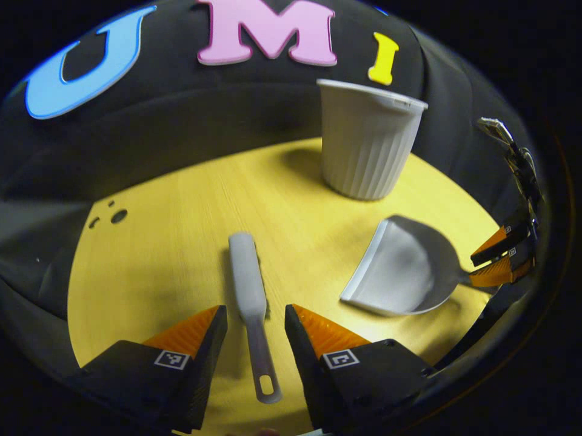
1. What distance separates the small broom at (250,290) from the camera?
The estimated depth of the small broom at (250,290) from the camera is 0.154m.
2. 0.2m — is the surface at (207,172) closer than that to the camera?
No.
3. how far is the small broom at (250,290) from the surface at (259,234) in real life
The Euclidean distance from the surface at (259,234) to the small broom at (250,290) measures 0.114m.
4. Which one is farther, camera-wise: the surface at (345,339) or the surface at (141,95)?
Between the surface at (345,339) and the surface at (141,95), the more distant from the lens is the surface at (141,95).
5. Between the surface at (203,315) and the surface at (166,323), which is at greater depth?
Ranking the surface at (203,315) and the surface at (166,323) by depth, the farther comes out as the surface at (166,323).
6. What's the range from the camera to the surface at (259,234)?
The surface at (259,234) is at a depth of 0.258m.
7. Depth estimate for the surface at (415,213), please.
From the viewpoint of this photo, the surface at (415,213) is 0.303m away.
